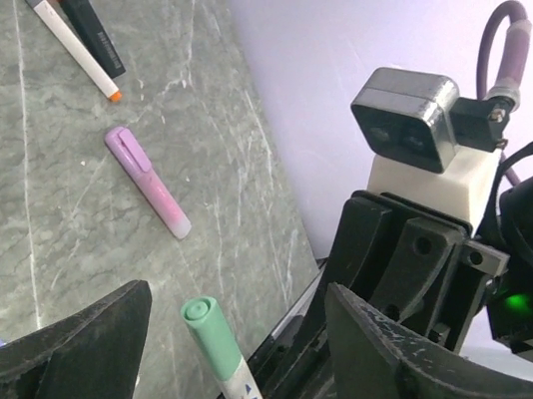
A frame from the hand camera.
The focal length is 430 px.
> Ranking the pink highlighter and the teal cap by distance from the camera, which comes out farther?
The pink highlighter
> How much is the distance from the teal cap at (204, 318) to the pink highlighter at (122, 142)?
11.2 in
> For a 0.9 in opening, is the teal cap narrow enough?
Yes
